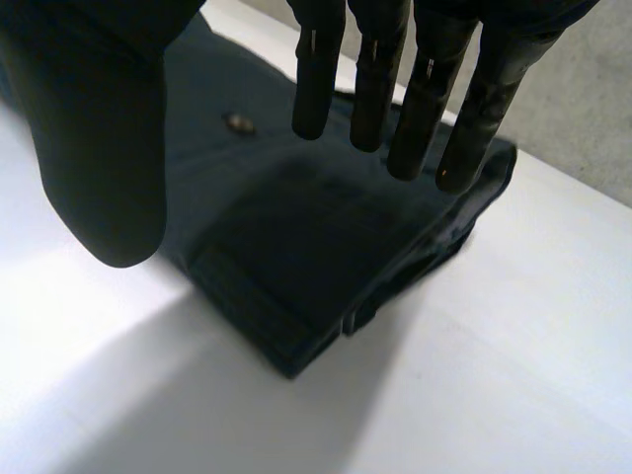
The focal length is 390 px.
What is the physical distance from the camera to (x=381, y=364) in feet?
0.596

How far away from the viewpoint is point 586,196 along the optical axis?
0.591 m

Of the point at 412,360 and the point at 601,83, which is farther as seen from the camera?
the point at 601,83

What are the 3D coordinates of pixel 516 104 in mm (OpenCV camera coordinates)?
(334, -212, 630)

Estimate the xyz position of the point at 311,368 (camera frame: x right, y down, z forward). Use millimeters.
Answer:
(0, 59, 171)

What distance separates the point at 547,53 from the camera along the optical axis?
1.926ft

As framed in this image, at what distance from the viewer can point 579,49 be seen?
567 mm

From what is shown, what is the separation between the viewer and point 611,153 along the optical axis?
1.947 ft

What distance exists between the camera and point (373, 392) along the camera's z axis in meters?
0.171

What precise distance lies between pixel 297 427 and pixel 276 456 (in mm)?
14

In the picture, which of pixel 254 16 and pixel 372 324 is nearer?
pixel 372 324

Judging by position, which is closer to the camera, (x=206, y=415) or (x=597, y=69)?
(x=206, y=415)

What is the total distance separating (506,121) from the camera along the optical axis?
25.53 inches

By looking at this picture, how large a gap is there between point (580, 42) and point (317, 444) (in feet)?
2.212

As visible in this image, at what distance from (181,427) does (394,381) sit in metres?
0.093

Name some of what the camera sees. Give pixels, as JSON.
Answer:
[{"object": "button", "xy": [238, 122]}]

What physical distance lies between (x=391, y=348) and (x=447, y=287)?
69mm

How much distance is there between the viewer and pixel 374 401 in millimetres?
168
